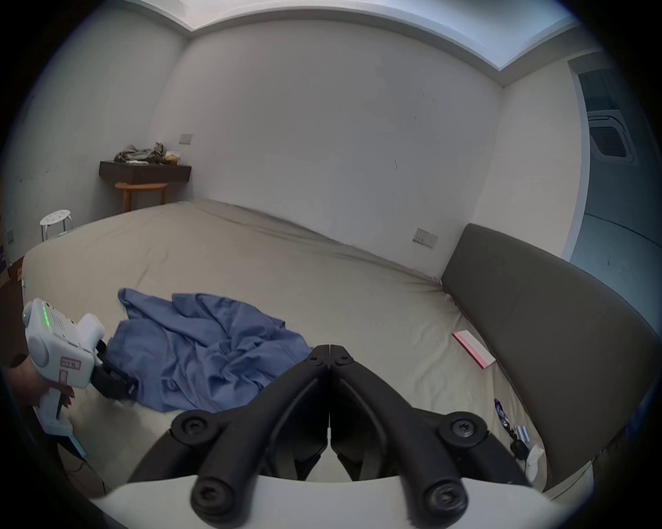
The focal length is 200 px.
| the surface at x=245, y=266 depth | 675 millimetres |
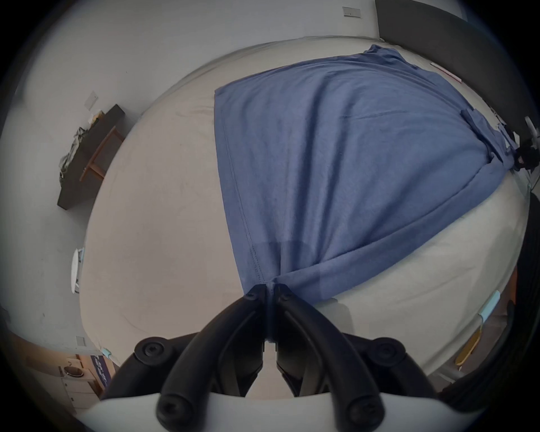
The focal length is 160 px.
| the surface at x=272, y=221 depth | 137 millimetres |
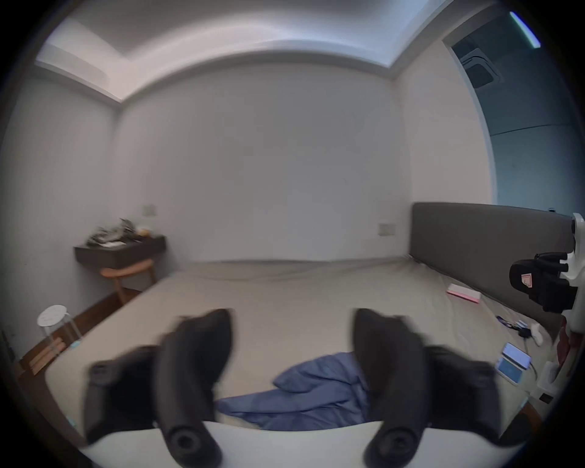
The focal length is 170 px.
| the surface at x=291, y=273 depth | 1158 millimetres |
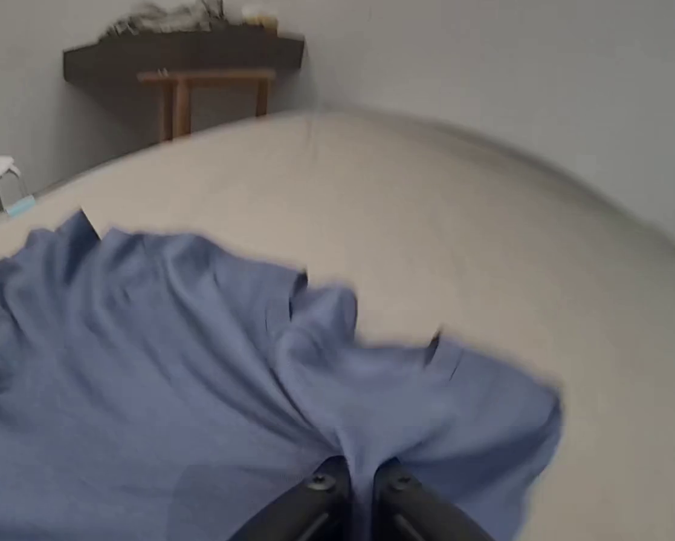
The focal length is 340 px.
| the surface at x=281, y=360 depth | 195 millimetres |
